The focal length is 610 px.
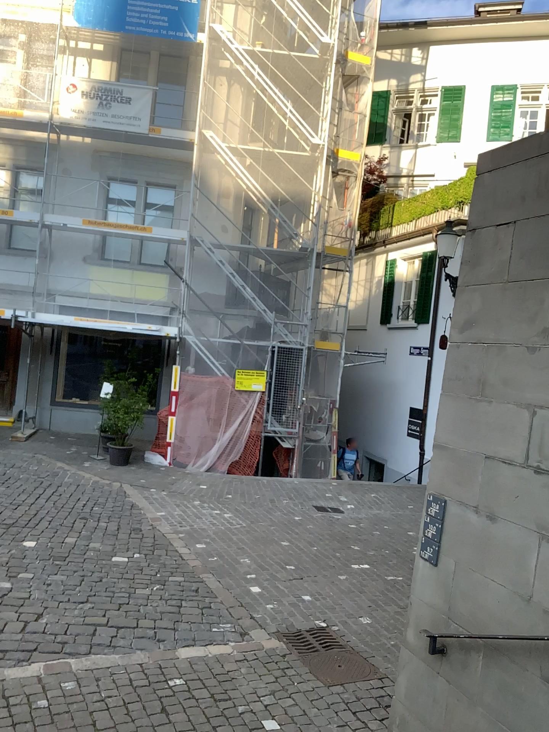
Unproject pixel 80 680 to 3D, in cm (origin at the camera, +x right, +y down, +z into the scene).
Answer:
(-129, 216, 409)

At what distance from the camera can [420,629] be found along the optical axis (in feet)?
10.9

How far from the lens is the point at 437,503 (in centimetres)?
331

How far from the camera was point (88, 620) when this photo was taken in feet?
16.1

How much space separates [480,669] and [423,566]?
609mm

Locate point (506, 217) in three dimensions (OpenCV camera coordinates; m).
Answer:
(1.17, -0.70, 3.06)

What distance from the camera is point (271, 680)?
430 centimetres

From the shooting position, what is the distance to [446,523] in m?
3.22

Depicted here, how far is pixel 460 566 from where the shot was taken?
3.08m

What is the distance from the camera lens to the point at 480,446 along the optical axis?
9.99 feet

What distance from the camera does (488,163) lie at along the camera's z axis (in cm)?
318

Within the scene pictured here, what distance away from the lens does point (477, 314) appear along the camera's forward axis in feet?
10.5

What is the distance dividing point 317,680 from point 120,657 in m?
1.43

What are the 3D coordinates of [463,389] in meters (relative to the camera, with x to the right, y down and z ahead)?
(1.00, 0.16, 3.21)
